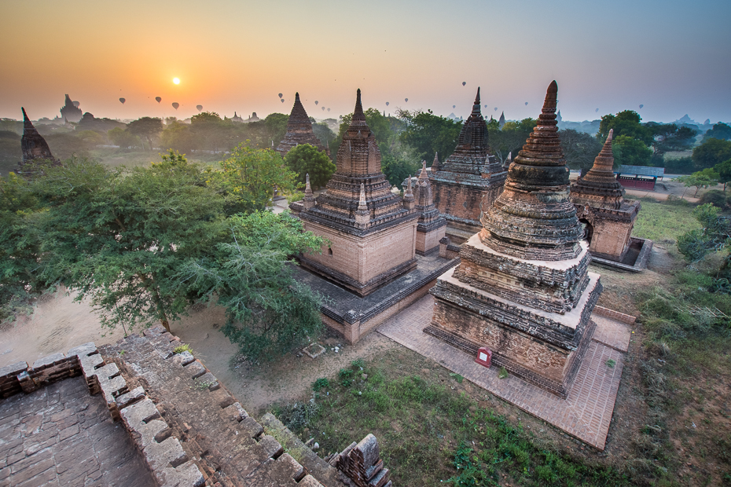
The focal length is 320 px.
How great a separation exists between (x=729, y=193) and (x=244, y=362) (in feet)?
181

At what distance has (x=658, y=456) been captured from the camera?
8484 mm

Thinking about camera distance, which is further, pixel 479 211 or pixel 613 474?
pixel 479 211

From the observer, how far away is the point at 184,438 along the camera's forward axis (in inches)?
233

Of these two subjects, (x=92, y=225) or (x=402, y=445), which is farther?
(x=92, y=225)

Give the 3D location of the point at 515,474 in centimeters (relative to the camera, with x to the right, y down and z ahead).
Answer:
(385, 596, 817)

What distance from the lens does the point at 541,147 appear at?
1079cm

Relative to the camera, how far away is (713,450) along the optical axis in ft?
28.7

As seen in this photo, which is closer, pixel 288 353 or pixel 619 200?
pixel 288 353

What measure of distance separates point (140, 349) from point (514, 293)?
11318 mm

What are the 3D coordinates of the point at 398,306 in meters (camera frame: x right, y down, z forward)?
(1.53, 2.97, 14.92)

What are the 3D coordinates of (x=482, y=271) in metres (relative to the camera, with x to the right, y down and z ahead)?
(4.32, 1.03, 11.75)

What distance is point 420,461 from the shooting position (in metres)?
8.48

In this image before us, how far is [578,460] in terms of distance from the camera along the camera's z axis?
845 centimetres

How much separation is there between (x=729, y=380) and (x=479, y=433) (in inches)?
375

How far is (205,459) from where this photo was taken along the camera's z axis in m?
5.64

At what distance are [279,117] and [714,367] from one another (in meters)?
59.3

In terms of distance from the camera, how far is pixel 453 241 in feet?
69.9

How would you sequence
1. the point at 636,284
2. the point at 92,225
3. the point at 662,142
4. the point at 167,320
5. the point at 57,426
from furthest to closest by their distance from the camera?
the point at 662,142, the point at 636,284, the point at 167,320, the point at 92,225, the point at 57,426

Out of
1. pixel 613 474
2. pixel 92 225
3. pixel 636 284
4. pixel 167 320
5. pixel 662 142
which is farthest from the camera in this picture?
pixel 662 142

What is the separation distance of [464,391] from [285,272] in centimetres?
767

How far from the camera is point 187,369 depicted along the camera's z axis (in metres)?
7.43

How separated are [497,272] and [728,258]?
15.6 m
